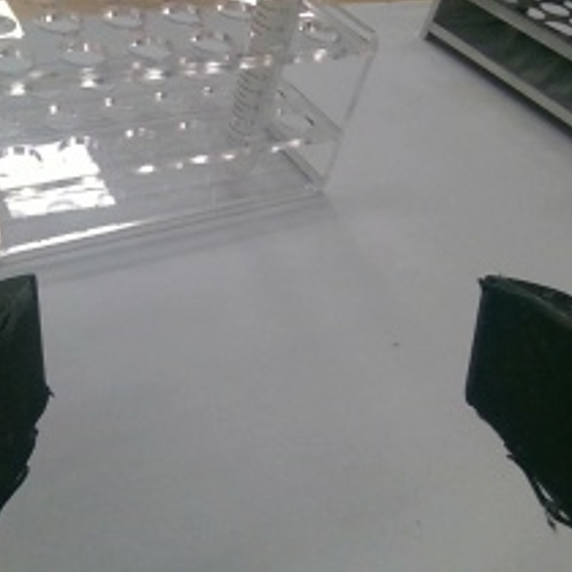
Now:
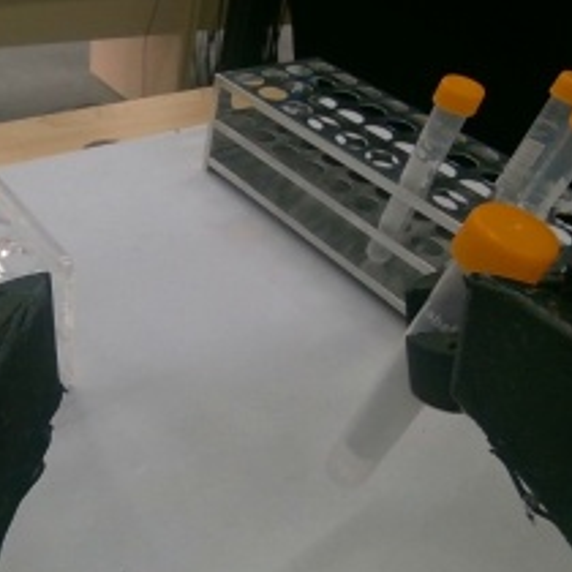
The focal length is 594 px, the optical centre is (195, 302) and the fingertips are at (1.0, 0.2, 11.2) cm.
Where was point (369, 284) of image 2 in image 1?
out of view
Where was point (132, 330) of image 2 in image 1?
[373, 156]
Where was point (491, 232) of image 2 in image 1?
out of view
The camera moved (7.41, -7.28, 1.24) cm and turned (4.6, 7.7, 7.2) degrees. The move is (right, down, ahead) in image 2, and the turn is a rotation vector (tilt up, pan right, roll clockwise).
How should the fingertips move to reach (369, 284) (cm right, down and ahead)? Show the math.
Match in image 1: out of view, so can't triangulate
Estimated depth ≈ 35.1 cm
Right of the camera = (x - centre x) × depth / focal length = (369 - 195) × 35.1 / 594 = 10.3 cm
Down from the camera = (y - centre y) × depth / focal length = (284 - 302) × 35.1 / 594 = -1.1 cm
Offset = (right, down, depth) - fingertips = (10.3, -1.1, 35.1) - (1.0, 0.2, 11.2) = (9.3, -1.3, 23.9) cm
If I closed now, would that point be between the fingertips? no
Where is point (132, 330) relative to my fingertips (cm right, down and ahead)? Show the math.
Match in image 1: (373, 156)
Lens distortion: small
With the camera's turn undone = (373, 156) rotated by (-4.6, -7.7, -7.2) degrees = (271, 194)
Parallax in x = 271 - 132 = 139 px
Pixels from centre = 271 - 195 = 76 px
Depth = (focal length × move right - pixels from centre × move ahead) / parallax = (594 × 7.41 - 76 × 1.24) / 139 = (4401.54 - 94.24) / 139 = 4307.3 / 139 = 31.0 cm
Right of the camera = (x - centre x) × depth / focal length = (132 - 195) × 31.0 / 594 = -3.3 cm
Down from the camera = (y - centre y) × depth / focal length = (330 - 302) × 31.0 / 594 = 1.5 cm
Offset = (right, down, depth) - fingertips = (-3.3, 1.5, 31.0) - (1.0, 0.2, 11.2) = (-4.3, 1.3, 19.8) cm
If I closed now, would that point be between the fingertips? no
